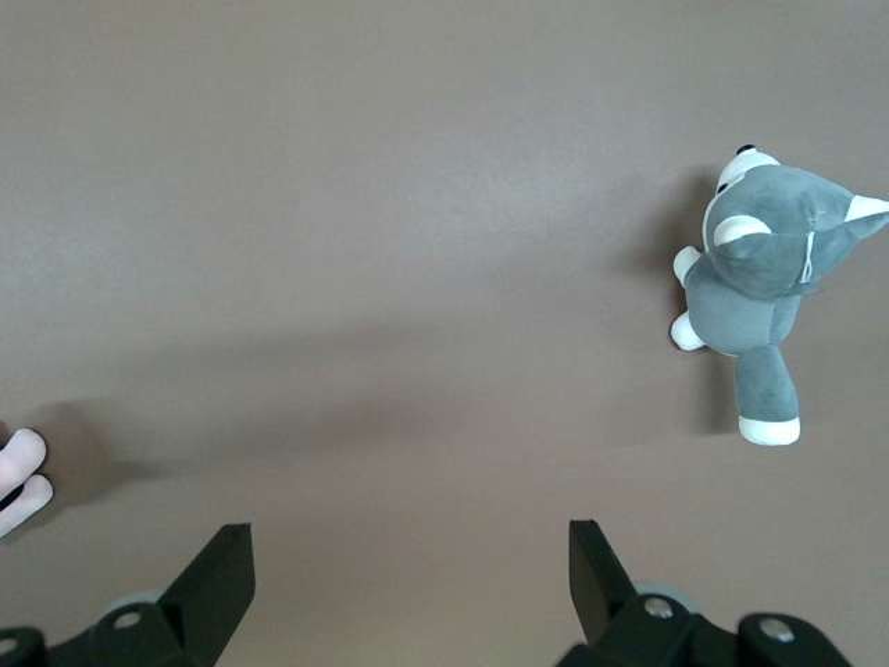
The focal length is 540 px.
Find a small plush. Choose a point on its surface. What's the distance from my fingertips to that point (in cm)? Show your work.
Where the fingertips would meet: pixel (412, 531), depth ≈ 16.4 cm
Small plush: pixel (25, 492), depth ≈ 56.4 cm
Forward = object depth - fingertip depth = 56.4 - 16.4 = 40.0 cm
Right of the fingertips ≈ -43.6 cm
Down from the fingertips ≈ 10.6 cm
Total distance = √(forward² + right² + down²) = √(40.0² + (-43.6)² + 10.6²) = 60.1 cm
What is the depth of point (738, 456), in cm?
60.8
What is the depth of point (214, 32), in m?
0.53
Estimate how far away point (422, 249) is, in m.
0.57
